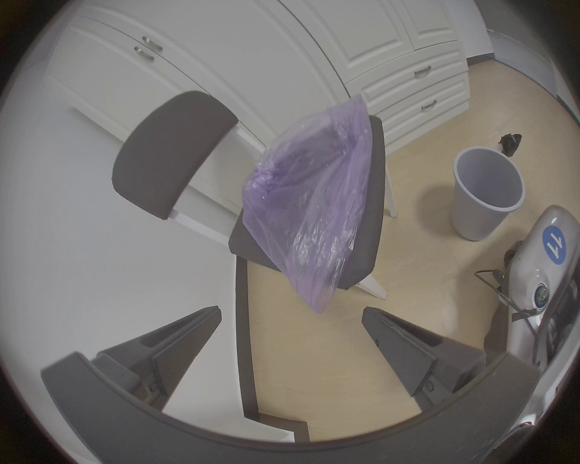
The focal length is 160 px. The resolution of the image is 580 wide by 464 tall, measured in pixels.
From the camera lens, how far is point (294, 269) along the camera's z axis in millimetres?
176

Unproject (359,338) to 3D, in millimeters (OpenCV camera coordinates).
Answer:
(249, 377, 465)

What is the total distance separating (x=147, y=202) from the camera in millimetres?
272

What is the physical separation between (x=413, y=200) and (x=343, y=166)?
1.852ft

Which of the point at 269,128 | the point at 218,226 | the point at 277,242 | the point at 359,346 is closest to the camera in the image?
the point at 277,242

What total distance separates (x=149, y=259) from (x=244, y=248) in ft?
1.841

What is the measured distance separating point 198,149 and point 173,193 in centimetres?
13.5

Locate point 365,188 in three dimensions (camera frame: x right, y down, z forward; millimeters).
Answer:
(95, -56, 182)

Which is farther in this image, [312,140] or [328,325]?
[328,325]

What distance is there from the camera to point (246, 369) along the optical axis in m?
0.619

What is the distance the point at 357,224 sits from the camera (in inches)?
6.96

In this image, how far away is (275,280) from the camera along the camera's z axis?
2.713 feet

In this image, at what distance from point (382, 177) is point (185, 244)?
0.893 m

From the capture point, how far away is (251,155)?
0.628 meters

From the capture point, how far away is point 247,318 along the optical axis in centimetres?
80.7

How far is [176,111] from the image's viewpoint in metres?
0.296

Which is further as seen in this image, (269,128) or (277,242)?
(269,128)

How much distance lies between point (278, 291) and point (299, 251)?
66.9 centimetres

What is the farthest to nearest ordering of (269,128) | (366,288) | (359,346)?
(269,128)
(359,346)
(366,288)

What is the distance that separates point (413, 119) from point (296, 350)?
121.3 cm

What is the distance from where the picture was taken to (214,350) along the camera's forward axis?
576mm

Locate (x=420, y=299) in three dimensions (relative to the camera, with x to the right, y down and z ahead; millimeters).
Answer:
(434, 222, 398)

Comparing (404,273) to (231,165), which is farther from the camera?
(231,165)
